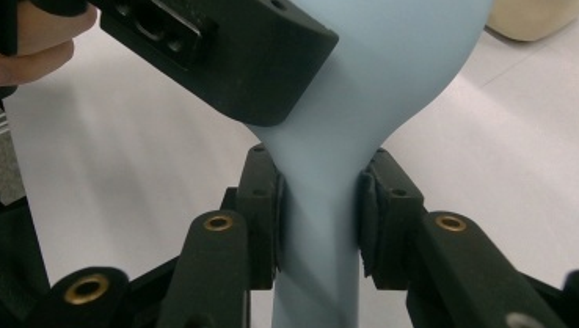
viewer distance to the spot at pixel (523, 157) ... 19.5 centimeters
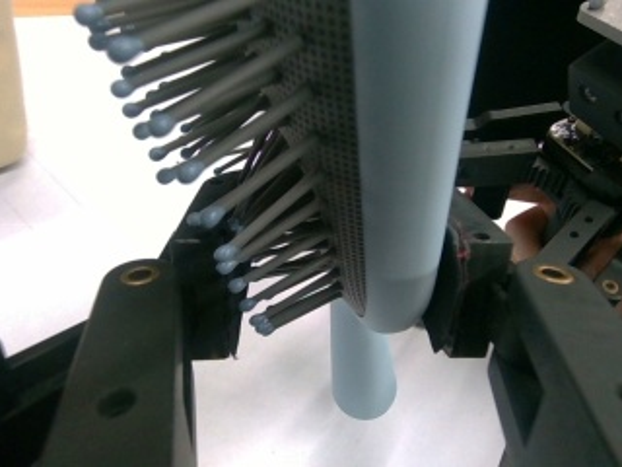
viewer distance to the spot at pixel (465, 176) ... 20.4 centimeters
